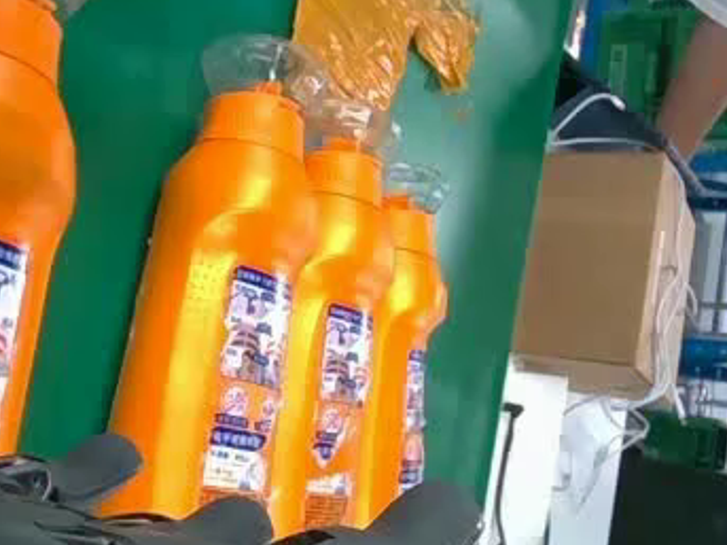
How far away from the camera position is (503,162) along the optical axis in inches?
33.16

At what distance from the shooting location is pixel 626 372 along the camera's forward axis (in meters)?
0.890

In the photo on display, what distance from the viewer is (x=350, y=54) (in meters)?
0.579

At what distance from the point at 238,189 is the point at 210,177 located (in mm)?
14

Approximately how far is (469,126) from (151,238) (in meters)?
0.399

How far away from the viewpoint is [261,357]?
0.413 m

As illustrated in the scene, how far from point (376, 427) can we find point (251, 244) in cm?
17.1

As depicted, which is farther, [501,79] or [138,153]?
[501,79]

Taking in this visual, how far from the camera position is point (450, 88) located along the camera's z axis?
72.4 centimetres

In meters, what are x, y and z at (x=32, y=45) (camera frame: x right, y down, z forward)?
(-0.103, -0.071, 0.275)

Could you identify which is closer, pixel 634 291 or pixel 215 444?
pixel 215 444

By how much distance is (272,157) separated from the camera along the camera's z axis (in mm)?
411

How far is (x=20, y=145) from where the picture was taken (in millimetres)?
263

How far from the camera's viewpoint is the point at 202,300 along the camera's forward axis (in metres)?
0.391

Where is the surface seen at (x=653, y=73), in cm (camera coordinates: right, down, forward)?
(79.6, -55.3, 266.6)

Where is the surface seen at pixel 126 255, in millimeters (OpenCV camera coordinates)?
(-112, -8, 419)

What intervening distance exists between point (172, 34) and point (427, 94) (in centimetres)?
29.1

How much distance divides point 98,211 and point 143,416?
0.096 metres

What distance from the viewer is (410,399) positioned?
1.844ft

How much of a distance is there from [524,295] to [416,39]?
33.9 cm

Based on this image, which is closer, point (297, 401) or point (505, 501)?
point (297, 401)
